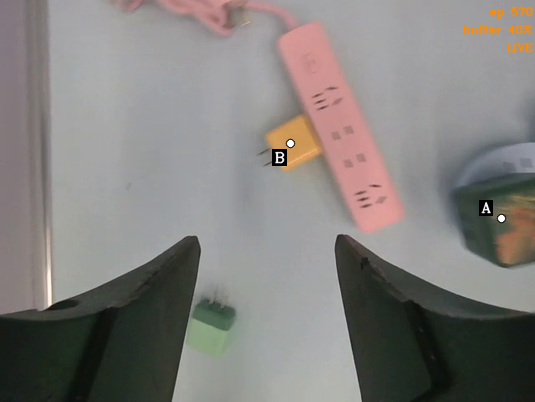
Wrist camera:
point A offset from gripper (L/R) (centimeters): right by 16
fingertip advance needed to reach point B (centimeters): 16
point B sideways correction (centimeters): right by 2
